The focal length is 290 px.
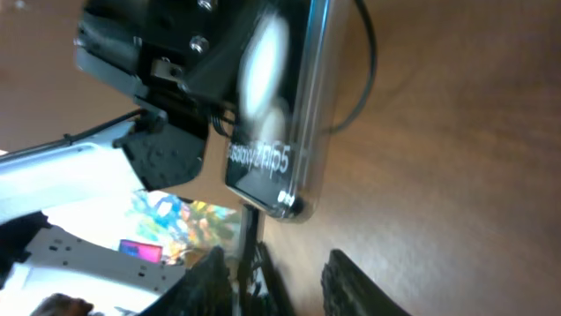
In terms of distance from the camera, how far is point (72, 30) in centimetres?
77.3

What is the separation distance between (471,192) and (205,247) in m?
2.646

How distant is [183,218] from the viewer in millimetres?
2559

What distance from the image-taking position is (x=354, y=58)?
478 mm

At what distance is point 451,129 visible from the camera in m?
0.258

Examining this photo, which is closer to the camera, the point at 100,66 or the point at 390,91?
the point at 100,66

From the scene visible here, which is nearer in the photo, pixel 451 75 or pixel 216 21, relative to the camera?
pixel 216 21

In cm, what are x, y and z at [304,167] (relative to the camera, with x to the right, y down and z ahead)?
(0.5, 0.2, 6.4)

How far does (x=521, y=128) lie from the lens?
0.663ft

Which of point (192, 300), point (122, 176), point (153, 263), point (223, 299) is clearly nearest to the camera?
point (192, 300)

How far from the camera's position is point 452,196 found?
23.9cm

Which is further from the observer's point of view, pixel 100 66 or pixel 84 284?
pixel 84 284

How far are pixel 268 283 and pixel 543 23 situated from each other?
0.482m

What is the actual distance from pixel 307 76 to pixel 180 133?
19.6 cm

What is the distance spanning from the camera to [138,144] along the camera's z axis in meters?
0.245

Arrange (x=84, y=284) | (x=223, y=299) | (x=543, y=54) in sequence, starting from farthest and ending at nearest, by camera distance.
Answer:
1. (x=84, y=284)
2. (x=543, y=54)
3. (x=223, y=299)

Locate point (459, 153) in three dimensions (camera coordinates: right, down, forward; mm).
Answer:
(153, -4, 244)

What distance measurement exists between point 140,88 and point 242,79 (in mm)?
151

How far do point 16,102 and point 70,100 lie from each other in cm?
13.8

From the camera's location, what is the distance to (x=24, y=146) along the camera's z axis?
818mm

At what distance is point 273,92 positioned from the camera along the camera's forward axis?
0.271ft

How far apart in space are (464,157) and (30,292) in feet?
1.521

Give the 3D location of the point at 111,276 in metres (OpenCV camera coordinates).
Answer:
(-0.203, 0.142, 0.340)
